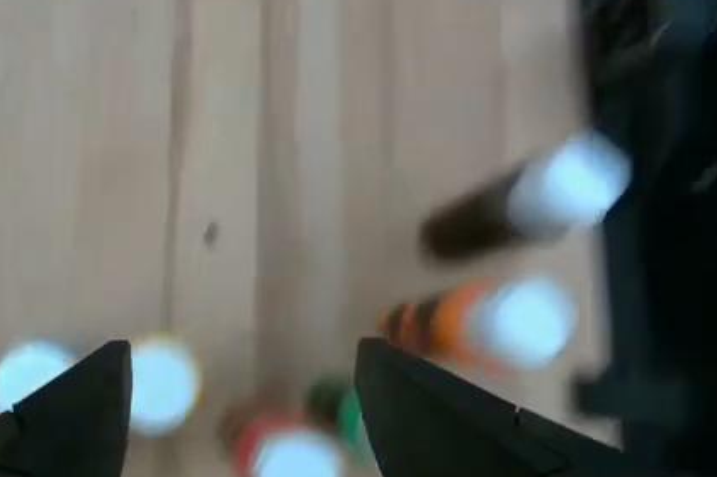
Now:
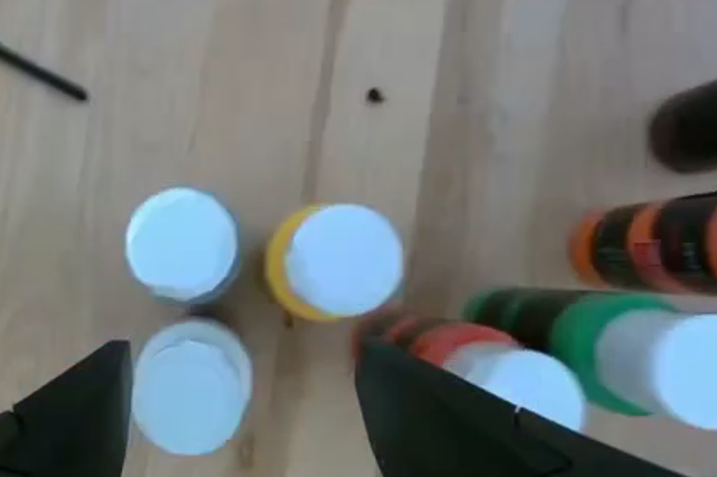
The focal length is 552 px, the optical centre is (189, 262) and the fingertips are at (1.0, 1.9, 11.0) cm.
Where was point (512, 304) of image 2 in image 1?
[323, 391]
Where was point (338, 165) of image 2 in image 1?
[188, 290]
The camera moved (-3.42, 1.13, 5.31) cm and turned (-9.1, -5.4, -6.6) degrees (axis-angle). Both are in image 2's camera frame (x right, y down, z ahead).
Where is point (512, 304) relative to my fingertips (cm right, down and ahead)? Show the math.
In image 1: (323, 391)
Lens distortion: small
With the camera's turn undone = (323, 391) rotated by (9.1, 5.4, 6.6) degrees = (364, 321)
Disparity in x = 364 − 512 = -148 px
Pixels from centre = 364 − 189 = 175 px
Depth = (focal length × move right − pixels from centre × move ahead) / disparity = (552 × (-3.42) − 175 × 5.31) / (-148) = (-1887.84 − 929.25) / (-148) = -2817.09 / (-148) = 19.0 cm
Right of the camera = (x − centre x) × depth / focal length = (512 − 189) × 19.0 / 552 = 11.1 cm
Down from the camera = (y − centre y) × depth / focal length = (304 − 262) × 19.0 / 552 = 1.4 cm
Offset = (right, down, depth) − fingertips = (11.1, 1.4, 19.0) − (1.0, 1.9, 11.0) = (10.1, -0.5, 8.0) cm
If I closed now, would that point be between the fingertips? no
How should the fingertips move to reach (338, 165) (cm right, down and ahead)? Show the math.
In image 1: (188, 290)
Lens distortion: small
With the camera's turn undone = (188, 290) rotated by (9.1, 5.4, 6.6) degrees = (242, 205)
Disparity in x = 242 − 338 = -96 px
Pixels from centre = 242 − 189 = 53 px
Depth = (focal length × move right − pixels from centre × move ahead) / disparity = (552 × (-3.42) − 53 × 5.31) / (-96) = (-1887.84 − 281.43) / (-96) = -2169.27 / (-96) = 22.6 cm
Right of the camera = (x − centre x) × depth / focal length = (338 − 189) × 22.6 / 552 = 6.1 cm
Down from the camera = (y − centre y) × depth / focal length = (165 − 262) × 22.6 / 552 = -4.0 cm
Offset = (right, down, depth) − fingertips = (6.1, -4.0, 22.6) − (1.0, 1.9, 11.0) = (5.1, -5.9, 11.6) cm
If I closed now, would that point be between the fingertips? no
